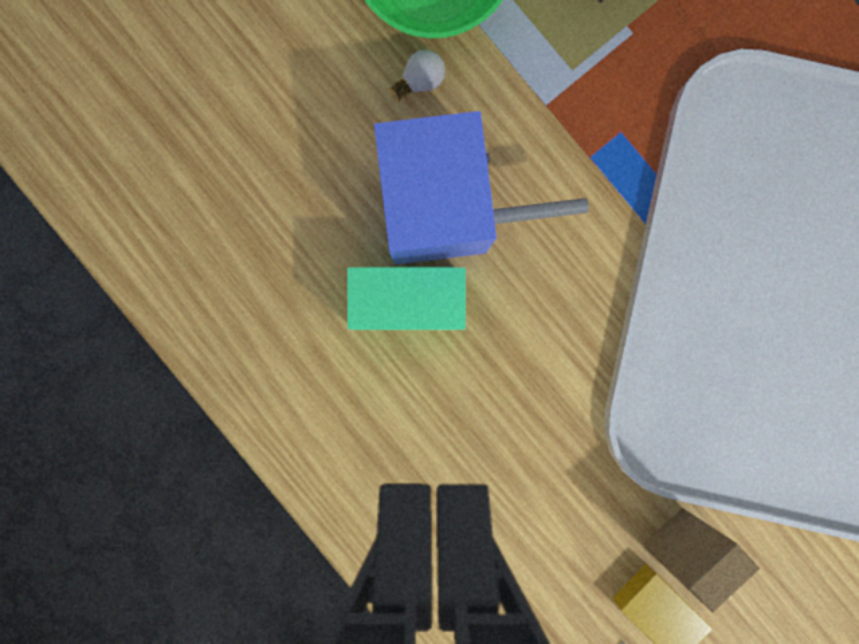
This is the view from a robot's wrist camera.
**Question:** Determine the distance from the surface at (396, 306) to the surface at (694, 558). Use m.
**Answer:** 0.23

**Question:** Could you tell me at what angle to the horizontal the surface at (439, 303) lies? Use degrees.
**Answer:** 0

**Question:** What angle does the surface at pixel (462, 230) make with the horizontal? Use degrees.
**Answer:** 0

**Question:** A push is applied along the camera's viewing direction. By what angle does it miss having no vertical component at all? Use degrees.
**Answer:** 89

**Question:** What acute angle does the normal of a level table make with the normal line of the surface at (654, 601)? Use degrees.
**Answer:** 0

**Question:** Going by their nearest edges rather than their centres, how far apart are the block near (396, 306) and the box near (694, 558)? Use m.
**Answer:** 0.19

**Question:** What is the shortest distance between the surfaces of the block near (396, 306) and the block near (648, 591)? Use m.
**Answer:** 0.20

